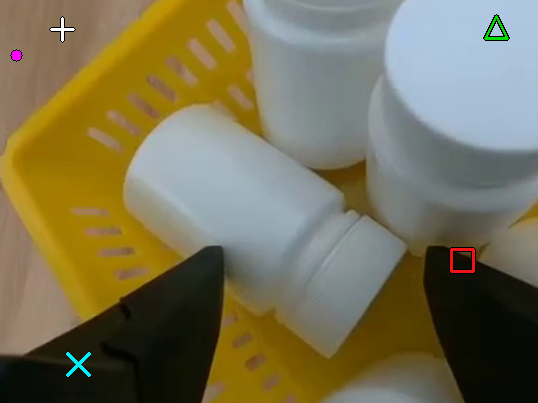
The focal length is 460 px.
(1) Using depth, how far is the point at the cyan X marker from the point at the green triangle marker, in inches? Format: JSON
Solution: {"answer_in": 3.1}
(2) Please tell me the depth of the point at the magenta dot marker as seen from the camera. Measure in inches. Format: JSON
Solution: {"answer_in": 7.8}
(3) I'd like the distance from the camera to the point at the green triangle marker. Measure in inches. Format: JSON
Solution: {"answer_in": 2.9}
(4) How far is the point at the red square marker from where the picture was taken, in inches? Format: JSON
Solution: {"answer_in": 3.7}
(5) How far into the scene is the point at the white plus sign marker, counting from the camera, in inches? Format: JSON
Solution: {"answer_in": 7.7}
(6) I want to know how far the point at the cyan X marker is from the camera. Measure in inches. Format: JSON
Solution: {"answer_in": 1.8}
